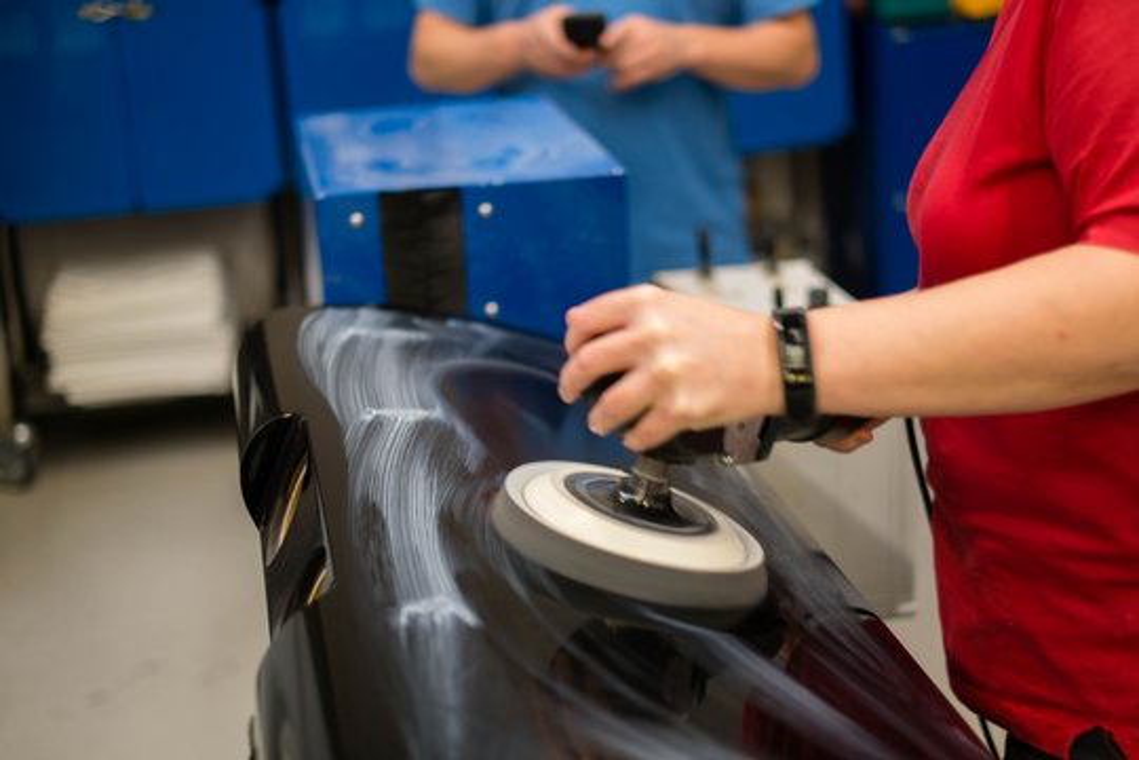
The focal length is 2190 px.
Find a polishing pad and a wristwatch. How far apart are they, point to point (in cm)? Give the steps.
Polishing pad: at (629, 543), depth: about 136.1 cm
Wristwatch: at (794, 362), depth: about 129.4 cm
Difference across the image: about 14.7 cm
Depth difference = 136.1 - 129.4 = 6.7 cm
Distance = sqrt(difference across the image^2 + depth difference^2) = sqrt(14.7^2 + 6.7^2) = 16.2 cm
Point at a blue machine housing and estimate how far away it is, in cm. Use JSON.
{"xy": [462, 212], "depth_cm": 186.9}
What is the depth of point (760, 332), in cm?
130.5
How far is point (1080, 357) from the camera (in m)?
1.265
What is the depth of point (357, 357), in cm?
169.5
